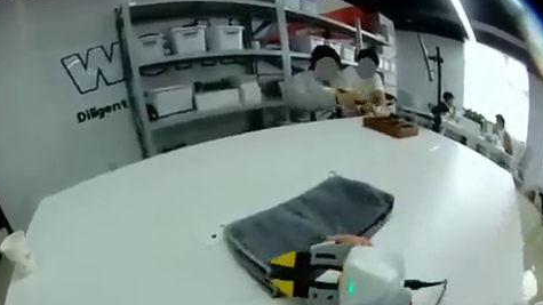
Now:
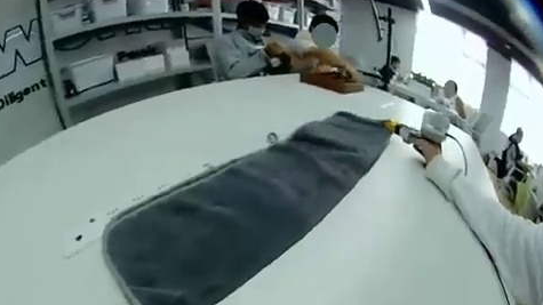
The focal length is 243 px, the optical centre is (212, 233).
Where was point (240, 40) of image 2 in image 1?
[311, 82]
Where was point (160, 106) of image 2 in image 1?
[247, 145]
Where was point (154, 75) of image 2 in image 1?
[230, 108]
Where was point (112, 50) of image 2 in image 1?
[190, 80]
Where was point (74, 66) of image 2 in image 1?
[156, 92]
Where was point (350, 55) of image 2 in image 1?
[407, 93]
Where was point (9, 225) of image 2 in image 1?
[131, 224]
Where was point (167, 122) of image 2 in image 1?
[256, 161]
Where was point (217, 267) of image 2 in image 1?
hidden
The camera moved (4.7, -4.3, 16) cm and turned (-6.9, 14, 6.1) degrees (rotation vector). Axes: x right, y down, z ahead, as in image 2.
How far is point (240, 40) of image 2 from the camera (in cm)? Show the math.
Same point in image 1: (311, 82)
Lens distortion: too large to triangulate
Depth by eye ≈ 121.2 cm
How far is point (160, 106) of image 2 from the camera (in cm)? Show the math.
Same point in image 1: (247, 145)
Lens distortion: too large to triangulate
Depth by eye ≈ 71.1 cm
